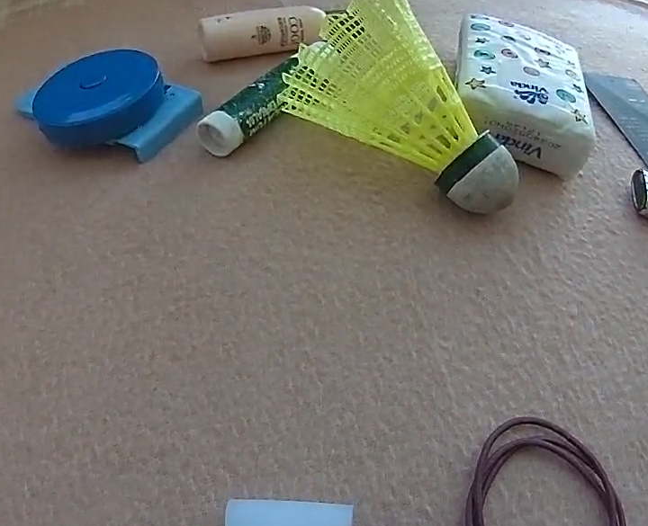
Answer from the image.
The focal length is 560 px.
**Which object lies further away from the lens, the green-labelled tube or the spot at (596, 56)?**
The spot at (596, 56).

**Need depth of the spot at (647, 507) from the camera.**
About 5.2 inches.

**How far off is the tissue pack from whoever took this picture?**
About 7.6 inches.

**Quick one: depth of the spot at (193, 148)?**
About 7.7 inches.

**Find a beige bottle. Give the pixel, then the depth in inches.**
(259, 34), 8.8 inches

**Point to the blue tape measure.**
(102, 100)

